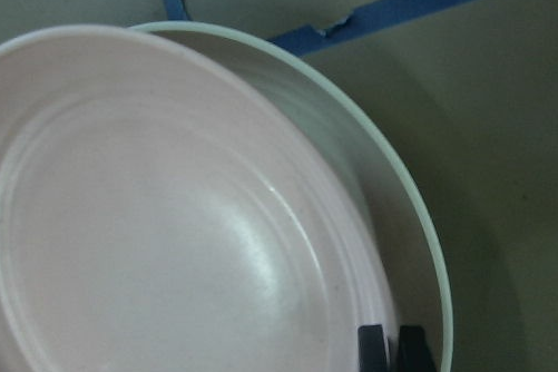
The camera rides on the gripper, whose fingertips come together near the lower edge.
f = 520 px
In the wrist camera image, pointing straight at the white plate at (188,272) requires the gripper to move up.
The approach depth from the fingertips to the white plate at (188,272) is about 3.3 cm.
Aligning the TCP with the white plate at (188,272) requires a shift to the left.
